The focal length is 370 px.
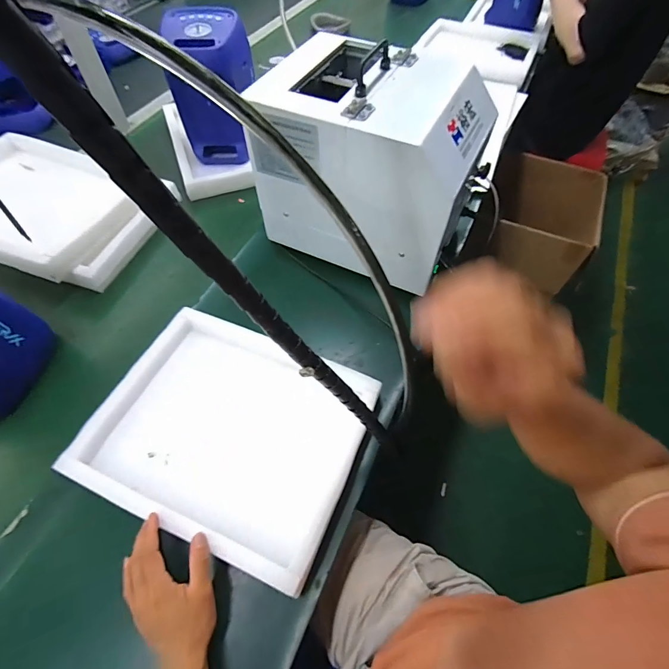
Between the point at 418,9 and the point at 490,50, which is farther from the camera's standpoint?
the point at 418,9

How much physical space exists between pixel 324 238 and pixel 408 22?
1.596m

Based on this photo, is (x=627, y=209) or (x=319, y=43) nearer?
(x=319, y=43)

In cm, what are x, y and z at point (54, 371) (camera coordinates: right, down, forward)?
(-47.6, 6.3, 62.5)

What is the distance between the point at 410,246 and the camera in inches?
23.10

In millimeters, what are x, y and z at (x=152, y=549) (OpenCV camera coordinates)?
(-204, 240, 411)

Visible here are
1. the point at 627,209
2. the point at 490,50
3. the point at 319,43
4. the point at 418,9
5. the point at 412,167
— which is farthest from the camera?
the point at 627,209

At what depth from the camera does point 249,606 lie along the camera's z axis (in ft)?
1.428

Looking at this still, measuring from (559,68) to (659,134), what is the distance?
1.336 meters

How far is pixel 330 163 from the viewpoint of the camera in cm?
52.7

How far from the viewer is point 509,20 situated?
1310mm

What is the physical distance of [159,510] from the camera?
1.465 ft

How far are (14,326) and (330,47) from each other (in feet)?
2.147

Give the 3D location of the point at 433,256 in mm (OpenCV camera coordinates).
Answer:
(157, -125, 588)

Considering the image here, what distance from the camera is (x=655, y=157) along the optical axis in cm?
204.9

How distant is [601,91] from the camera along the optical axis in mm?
1278

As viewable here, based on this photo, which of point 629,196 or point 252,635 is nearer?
point 252,635

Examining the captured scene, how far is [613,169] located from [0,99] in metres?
2.777

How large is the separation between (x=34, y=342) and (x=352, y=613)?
631 mm

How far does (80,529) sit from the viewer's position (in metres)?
0.527

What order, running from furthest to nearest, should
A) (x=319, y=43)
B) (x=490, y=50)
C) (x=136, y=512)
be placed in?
(x=490, y=50)
(x=319, y=43)
(x=136, y=512)

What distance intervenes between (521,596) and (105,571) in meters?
1.331

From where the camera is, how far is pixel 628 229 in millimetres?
2070
